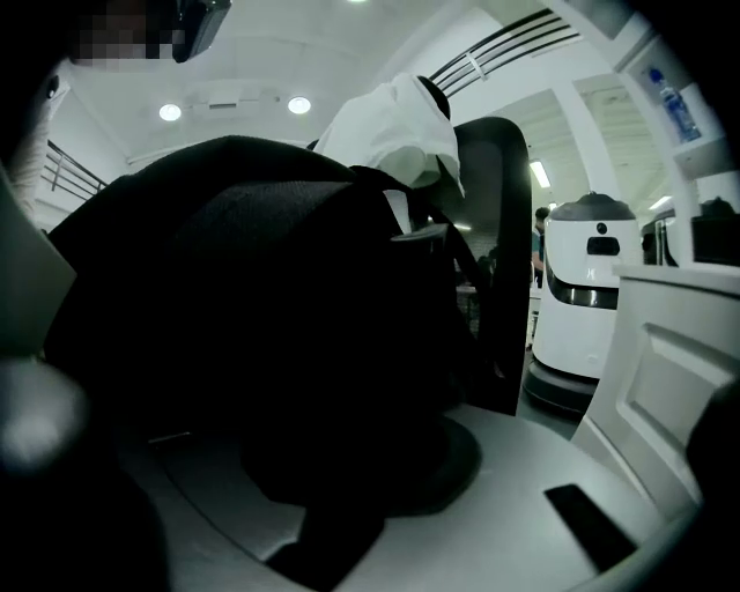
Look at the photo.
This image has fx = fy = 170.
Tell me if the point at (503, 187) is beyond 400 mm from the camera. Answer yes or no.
No.
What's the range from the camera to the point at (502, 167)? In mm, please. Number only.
167
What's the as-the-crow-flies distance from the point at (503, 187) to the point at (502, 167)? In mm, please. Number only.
37
